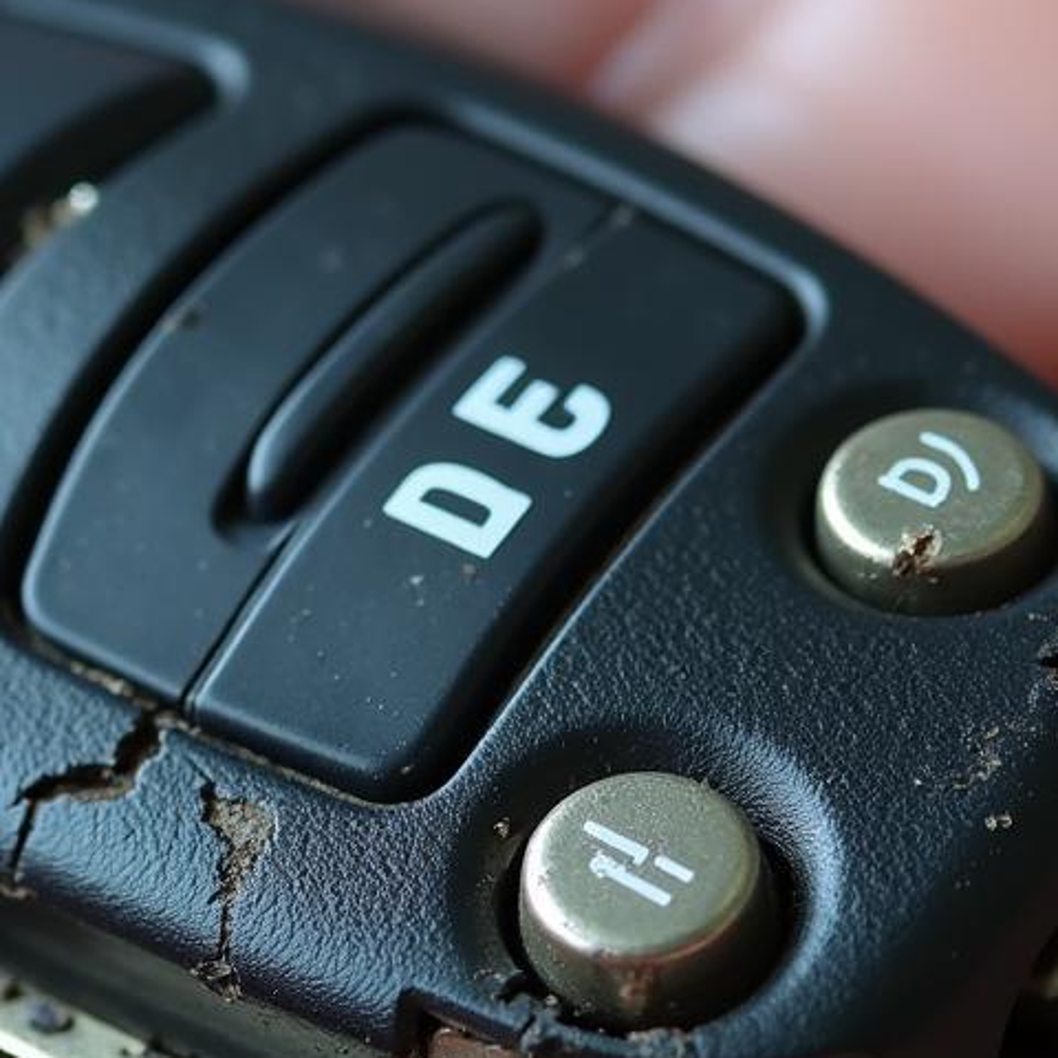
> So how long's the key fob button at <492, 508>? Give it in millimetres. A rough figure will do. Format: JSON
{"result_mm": 21}
